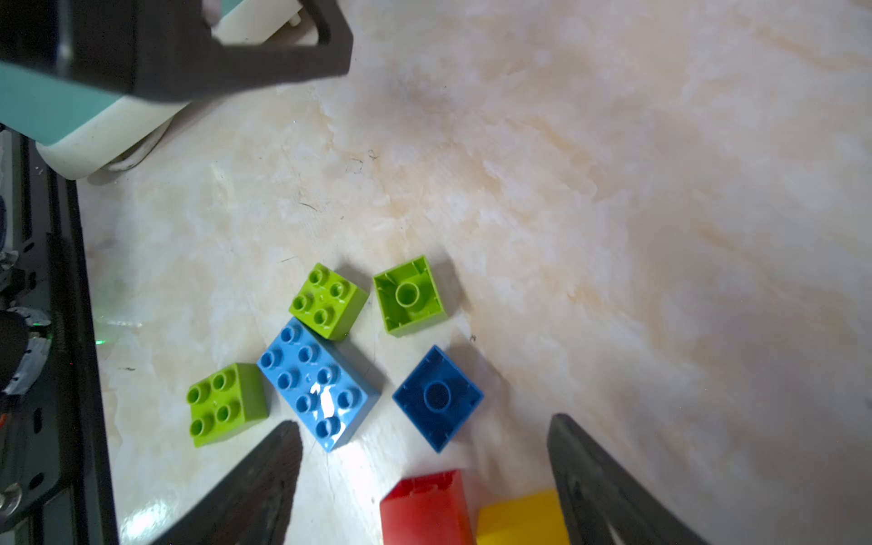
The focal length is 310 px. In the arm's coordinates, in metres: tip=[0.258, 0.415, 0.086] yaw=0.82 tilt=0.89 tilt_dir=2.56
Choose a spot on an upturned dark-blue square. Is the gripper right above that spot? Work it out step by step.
Upturned dark-blue square: at (438, 399)
Going straight down, the gripper lands at: (447, 426)
Error right in the picture ≈ -0.004 m
Error up in the picture ≈ 0.010 m
Picture right, in the arm's axes = (cos(yaw), sin(yaw)) = (cos(0.82), sin(0.82)) = (0.682, 0.731)
Picture up, in the arm's axes = (-sin(yaw), cos(yaw)) = (-0.731, 0.682)
Move = error right × picture right + error up × picture up = -0.004 × (0.682, 0.731) + 0.010 × (-0.731, 0.682) = (-0.010, 0.004) m
Goal = tip + move = (0.258, 0.415) + (-0.010, 0.004) = (0.248, 0.419) m
Distance to move = √((-0.010)² + 0.004²) = 0.011 m
Lined up (within 0.02 m)? 0.011 < 0.02, so yes
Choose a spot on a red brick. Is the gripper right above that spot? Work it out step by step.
Red brick: at (424, 506)
Going straight down, the gripper lands at: (447, 426)
Error right in the picture ≈ -0.009 m
Error up in the picture ≈ -0.027 m
Picture right, in the arm's axes = (cos(yaw), sin(yaw)) = (cos(0.82), sin(0.82)) = (0.682, 0.731)
Picture up, in the arm's axes = (-sin(yaw), cos(yaw)) = (-0.731, 0.682)
Move = error right × picture right + error up × picture up = -0.009 × (0.682, 0.731) + (-0.027) × (-0.731, 0.682) = (0.014, -0.025) m
Goal = tip + move = (0.258, 0.415) + (0.014, -0.025) = (0.272, 0.390) m
Distance to move = √(0.014² + (-0.025)²) = 0.029 m
Lined up (within 0.02 m)? 0.029 ≥ 0.02, so no
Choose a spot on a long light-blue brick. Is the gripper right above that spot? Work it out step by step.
Long light-blue brick: at (319, 382)
Going straight down, the gripper lands at: (447, 426)
Error right in the picture ≈ -0.065 m
Error up in the picture ≈ 0.017 m
Picture right, in the arm's axes = (cos(yaw), sin(yaw)) = (cos(0.82), sin(0.82)) = (0.682, 0.731)
Picture up, in the arm's axes = (-sin(yaw), cos(yaw)) = (-0.731, 0.682)
Move = error right × picture right + error up × picture up = -0.065 × (0.682, 0.731) + 0.017 × (-0.731, 0.682) = (-0.057, -0.036) m
Goal = tip + move = (0.258, 0.415) + (-0.057, -0.036) = (0.201, 0.379) m
Distance to move = √((-0.057)² + (-0.036)²) = 0.067 m
Lined up (within 0.02 m)? 0.067 ≥ 0.02, so no
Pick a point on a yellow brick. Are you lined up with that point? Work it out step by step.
Yellow brick: at (522, 517)
Going straight down, the gripper lands at: (447, 426)
Error right in the picture ≈ 0.031 m
Error up in the picture ≈ -0.030 m
Picture right, in the arm's axes = (cos(yaw), sin(yaw)) = (cos(0.82), sin(0.82)) = (0.682, 0.731)
Picture up, in the arm's axes = (-sin(yaw), cos(yaw)) = (-0.731, 0.682)
Move = error right × picture right + error up × picture up = 0.031 × (0.682, 0.731) + (-0.030) × (-0.731, 0.682) = (0.043, 0.002) m
Goal = tip + move = (0.258, 0.415) + (0.043, 0.002) = (0.301, 0.417) m
Distance to move = √(0.043² + 0.002²) = 0.043 m
Lined up (within 0.02 m)? 0.043 ≥ 0.02, so no
